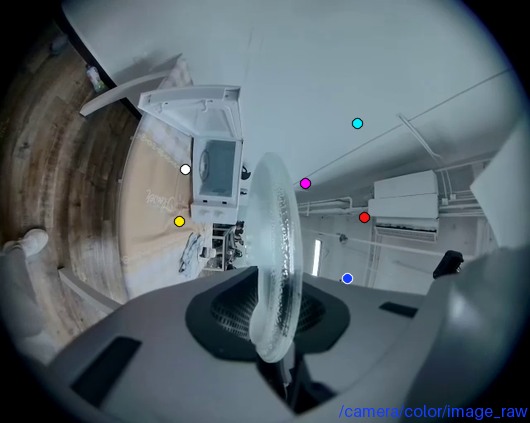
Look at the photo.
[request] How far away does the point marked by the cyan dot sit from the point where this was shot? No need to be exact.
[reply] 0.7 meters.
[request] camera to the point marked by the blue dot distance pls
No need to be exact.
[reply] 2.5 meters.
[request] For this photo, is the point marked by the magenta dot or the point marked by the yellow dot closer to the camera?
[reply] The point marked by the yellow dot.
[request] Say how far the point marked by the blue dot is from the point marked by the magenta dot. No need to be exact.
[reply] 2.5 meters.
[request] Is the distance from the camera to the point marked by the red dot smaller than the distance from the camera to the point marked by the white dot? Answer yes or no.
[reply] No.
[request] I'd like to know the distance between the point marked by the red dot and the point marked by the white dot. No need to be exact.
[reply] 3.1 meters.
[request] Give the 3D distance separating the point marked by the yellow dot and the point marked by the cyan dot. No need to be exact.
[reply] 1.4 meters.
